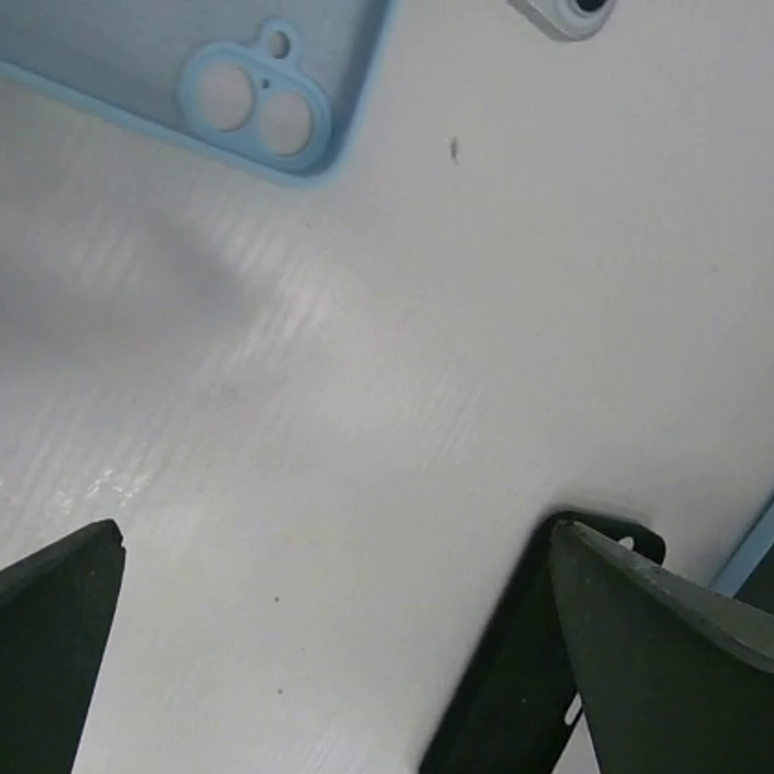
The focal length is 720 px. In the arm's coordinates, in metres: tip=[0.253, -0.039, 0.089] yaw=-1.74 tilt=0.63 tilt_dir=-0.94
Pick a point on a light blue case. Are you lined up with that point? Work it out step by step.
Light blue case: at (124, 59)
Going straight down, the gripper lands at: (216, 408)
Offset right in the image ~ -0.016 m
Offset up in the image ~ 0.091 m
Image right, in the arm's axes = (cos(yaw), sin(yaw)) = (cos(-1.74), sin(-1.74)) = (-0.168, -0.986)
Image up, in the arm's axes = (-sin(yaw), cos(yaw)) = (0.986, -0.168)
Move = offset right * image right + offset up * image up = -0.016 * (-0.168, -0.986) + 0.091 * (0.986, -0.168) = (0.092, 0.000) m
Goal = tip + move = (0.253, -0.039) + (0.092, 0.000) = (0.345, -0.039) m
Distance to move = sqrt(0.092**2 + 0.000**2) = 0.092 m
Lined up (within 0.02 m)? 0.092 >= 0.02, so no
